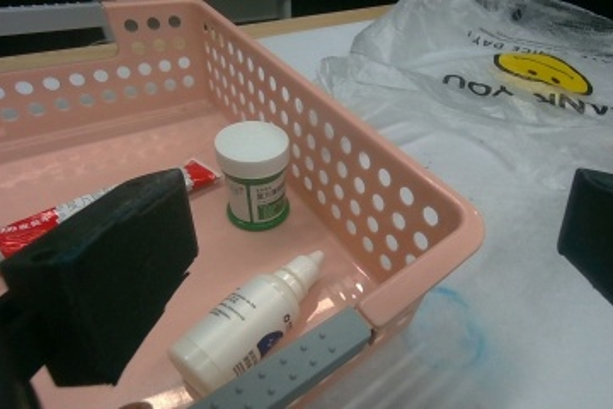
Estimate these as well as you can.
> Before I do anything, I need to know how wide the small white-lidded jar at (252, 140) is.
about 31 millimeters
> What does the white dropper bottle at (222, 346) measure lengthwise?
about 82 millimeters
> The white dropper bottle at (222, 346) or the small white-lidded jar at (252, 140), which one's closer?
the white dropper bottle
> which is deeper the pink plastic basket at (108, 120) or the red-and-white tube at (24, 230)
the pink plastic basket
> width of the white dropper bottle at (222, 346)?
about 29 millimeters
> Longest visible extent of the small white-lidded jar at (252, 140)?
about 64 millimeters
